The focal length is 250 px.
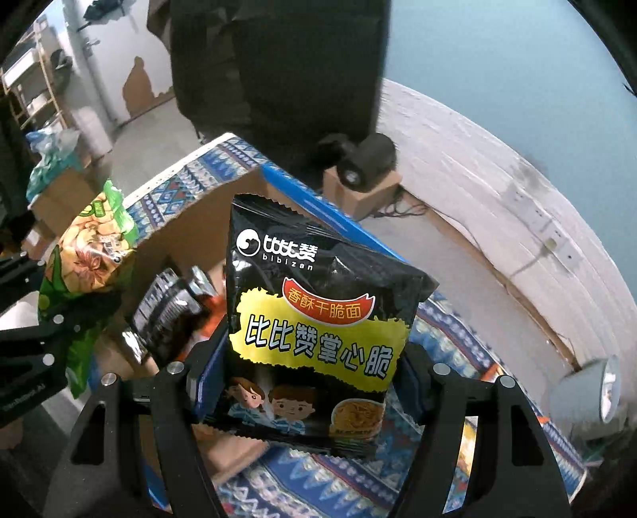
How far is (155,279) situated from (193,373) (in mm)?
214

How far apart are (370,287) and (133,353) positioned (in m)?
0.321

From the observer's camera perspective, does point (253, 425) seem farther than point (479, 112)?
No

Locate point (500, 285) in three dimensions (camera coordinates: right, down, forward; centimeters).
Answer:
(69.5, 9.7, 68.9)

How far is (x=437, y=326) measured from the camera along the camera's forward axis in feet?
0.871

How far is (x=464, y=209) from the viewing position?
699 mm

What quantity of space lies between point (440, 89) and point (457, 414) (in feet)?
2.523

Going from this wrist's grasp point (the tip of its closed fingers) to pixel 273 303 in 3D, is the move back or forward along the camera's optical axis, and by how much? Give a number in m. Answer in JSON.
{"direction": "back", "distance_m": 0.044}

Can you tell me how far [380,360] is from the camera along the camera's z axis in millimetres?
80

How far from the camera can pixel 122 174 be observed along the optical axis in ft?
3.647

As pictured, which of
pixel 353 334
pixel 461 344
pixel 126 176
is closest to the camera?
pixel 353 334

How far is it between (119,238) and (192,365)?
0.246 ft

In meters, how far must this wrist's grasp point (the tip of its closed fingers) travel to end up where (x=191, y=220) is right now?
0.204

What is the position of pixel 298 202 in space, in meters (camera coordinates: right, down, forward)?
(-0.012, -0.063, 0.274)

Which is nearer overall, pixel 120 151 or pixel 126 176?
pixel 126 176

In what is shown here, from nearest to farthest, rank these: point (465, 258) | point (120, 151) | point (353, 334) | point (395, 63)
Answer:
point (353, 334)
point (395, 63)
point (465, 258)
point (120, 151)

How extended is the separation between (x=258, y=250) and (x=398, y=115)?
821 millimetres

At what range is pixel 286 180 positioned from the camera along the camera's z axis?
0.271 m

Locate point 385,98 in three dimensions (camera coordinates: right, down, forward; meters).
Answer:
(0.257, -0.536, 0.669)

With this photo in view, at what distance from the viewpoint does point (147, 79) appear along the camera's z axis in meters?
1.391

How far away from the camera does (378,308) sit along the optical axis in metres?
0.080

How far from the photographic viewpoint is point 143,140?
51.28 inches

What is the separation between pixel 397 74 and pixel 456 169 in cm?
35.5

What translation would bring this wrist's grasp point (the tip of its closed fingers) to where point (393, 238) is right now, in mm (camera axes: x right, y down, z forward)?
(290, -105, 679)

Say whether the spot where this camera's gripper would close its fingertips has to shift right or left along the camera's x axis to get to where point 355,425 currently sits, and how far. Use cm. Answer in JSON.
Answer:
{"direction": "right", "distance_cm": 1.8}

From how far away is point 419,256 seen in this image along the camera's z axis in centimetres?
77.2
